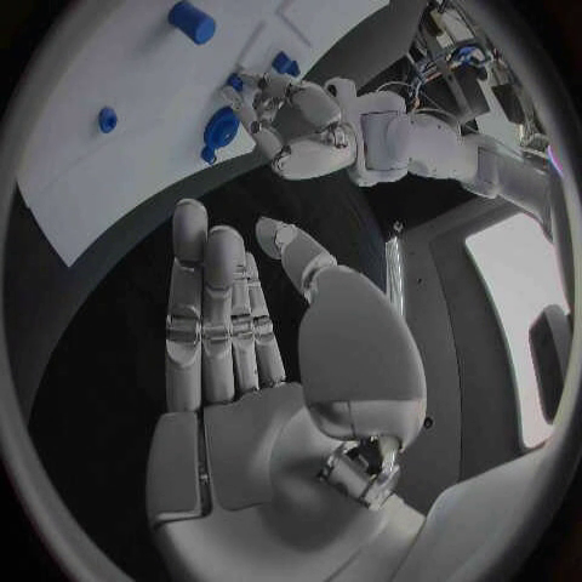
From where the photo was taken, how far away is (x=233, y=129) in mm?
189

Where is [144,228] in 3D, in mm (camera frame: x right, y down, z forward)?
(-262, -92, 224)

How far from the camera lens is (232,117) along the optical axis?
6.71 inches

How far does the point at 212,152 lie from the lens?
20.4 centimetres

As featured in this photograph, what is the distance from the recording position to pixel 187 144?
0.163 metres

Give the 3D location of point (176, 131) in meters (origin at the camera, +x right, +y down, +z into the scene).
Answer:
(-0.130, -0.151, 0.129)

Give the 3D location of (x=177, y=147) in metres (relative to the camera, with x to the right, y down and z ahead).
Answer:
(-0.142, -0.150, 0.152)

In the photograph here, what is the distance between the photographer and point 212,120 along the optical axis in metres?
0.161

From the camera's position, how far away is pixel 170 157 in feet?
0.506

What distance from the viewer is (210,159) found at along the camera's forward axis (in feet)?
0.683

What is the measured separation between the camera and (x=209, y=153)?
203 mm

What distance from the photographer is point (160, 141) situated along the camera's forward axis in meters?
0.121
